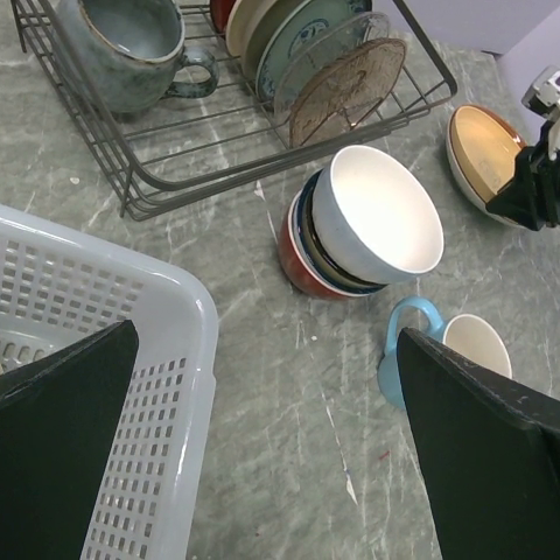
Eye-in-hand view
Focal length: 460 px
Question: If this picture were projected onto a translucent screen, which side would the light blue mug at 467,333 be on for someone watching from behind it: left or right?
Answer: left

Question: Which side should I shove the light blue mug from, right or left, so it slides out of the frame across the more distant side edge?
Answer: right

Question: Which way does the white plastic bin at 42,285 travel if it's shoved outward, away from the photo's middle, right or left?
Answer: left

